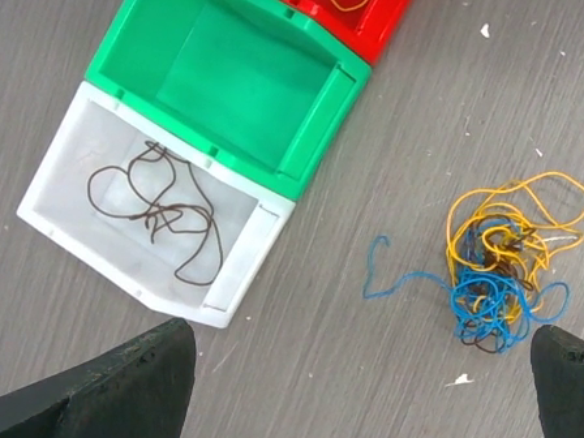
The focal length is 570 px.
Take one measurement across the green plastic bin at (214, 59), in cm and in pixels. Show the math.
Real span: about 18.5 cm
Opposite edges: (120, 9), (336, 131)
Span in the image = sqrt((336 - 120)^2 + (131 - 9)^2) = 248 px
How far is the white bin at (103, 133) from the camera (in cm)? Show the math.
Real span: about 18.6 cm
Opposite edges: (47, 153), (255, 275)
Span in the image = sqrt((255 - 47)^2 + (275 - 153)^2) = 241 px
Depth = focal length * real span / span in the image = 570 * 18.6 / 241 = 44.0 cm
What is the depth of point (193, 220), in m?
0.492
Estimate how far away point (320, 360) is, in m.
0.479
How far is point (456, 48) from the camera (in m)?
0.453
